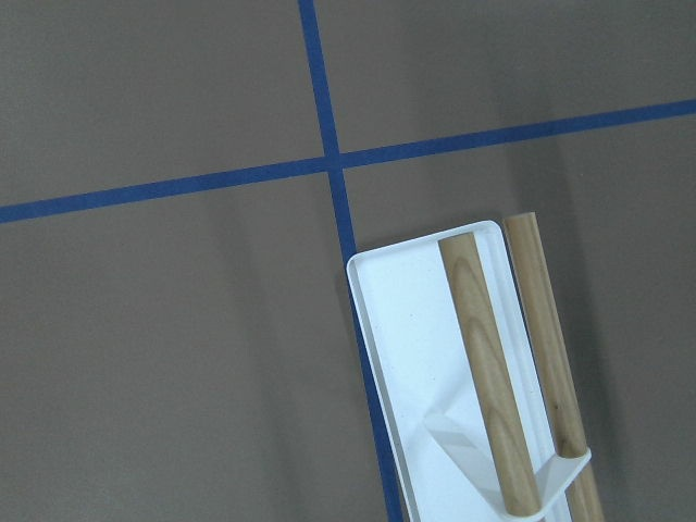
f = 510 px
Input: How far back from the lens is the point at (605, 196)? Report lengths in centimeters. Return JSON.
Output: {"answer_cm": 34.9}
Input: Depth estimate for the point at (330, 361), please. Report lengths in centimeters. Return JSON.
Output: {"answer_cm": 33.2}
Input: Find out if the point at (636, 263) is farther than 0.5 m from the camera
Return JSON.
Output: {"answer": false}
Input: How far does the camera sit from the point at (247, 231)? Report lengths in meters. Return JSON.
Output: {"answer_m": 0.326}
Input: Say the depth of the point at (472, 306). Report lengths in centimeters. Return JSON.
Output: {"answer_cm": 20.3}
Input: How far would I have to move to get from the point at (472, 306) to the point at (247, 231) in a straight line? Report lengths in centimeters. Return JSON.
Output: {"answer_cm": 17.3}
